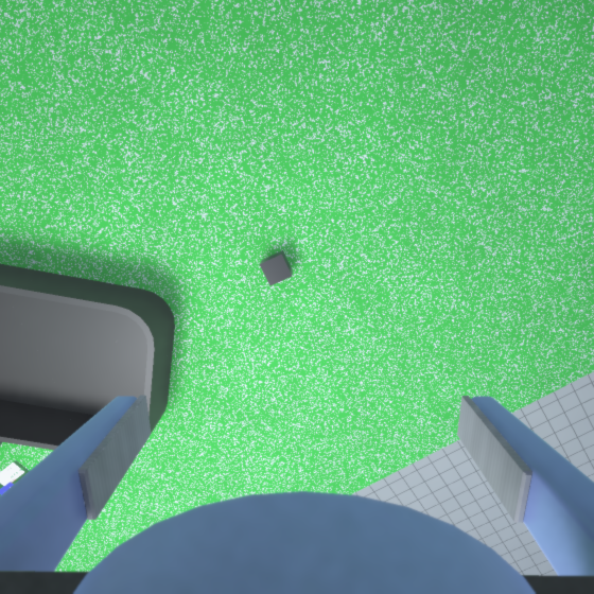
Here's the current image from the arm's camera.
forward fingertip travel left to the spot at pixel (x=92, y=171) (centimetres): 31.7
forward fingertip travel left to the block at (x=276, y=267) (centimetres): 29.3
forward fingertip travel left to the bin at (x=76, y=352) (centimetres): 31.8
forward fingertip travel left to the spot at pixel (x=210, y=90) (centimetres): 31.5
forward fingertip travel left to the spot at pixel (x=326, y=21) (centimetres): 31.4
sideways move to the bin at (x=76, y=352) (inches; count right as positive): -10.7
